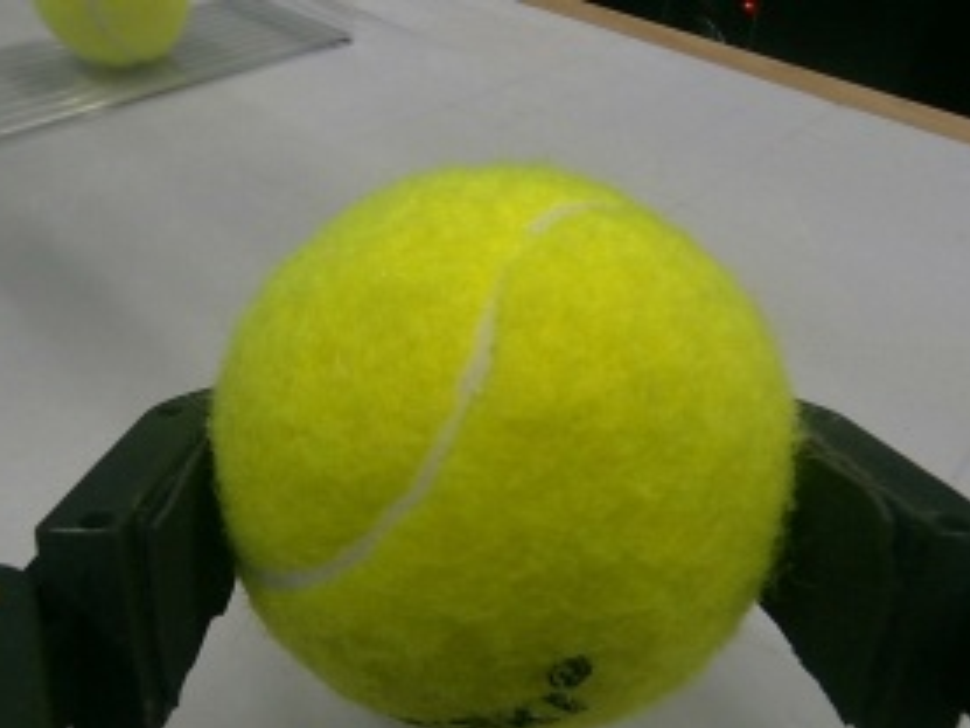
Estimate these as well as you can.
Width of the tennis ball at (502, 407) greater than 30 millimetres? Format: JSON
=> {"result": true}
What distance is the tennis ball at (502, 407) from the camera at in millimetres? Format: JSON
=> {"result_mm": 55}
